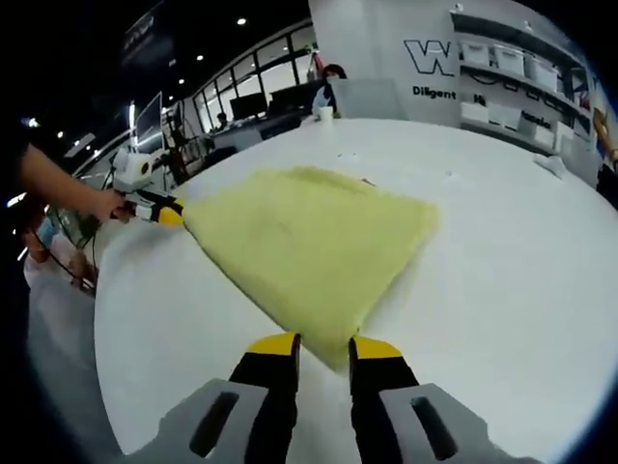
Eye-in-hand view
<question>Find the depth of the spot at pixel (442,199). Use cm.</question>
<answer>roughly 23.8cm</answer>
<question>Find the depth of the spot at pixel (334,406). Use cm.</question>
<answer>roughly 9.4cm</answer>
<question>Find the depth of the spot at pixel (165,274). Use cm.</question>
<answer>roughly 21.3cm</answer>
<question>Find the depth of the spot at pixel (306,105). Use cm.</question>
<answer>roughly 217.6cm</answer>
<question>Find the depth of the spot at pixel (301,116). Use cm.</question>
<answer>roughly 209.9cm</answer>
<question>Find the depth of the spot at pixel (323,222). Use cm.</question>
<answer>roughly 22.2cm</answer>
